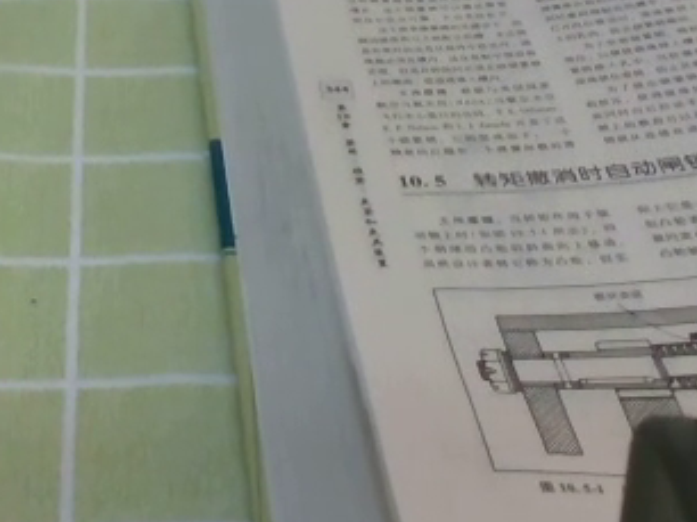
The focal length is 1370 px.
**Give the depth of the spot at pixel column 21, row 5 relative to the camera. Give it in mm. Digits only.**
440

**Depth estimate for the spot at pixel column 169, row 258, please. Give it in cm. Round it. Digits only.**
36

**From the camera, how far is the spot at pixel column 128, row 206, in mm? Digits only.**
374

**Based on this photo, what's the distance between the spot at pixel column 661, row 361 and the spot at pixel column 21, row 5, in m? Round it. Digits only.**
0.24

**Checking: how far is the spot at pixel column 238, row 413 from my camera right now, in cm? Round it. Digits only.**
33

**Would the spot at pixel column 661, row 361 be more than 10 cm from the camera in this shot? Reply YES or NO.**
YES

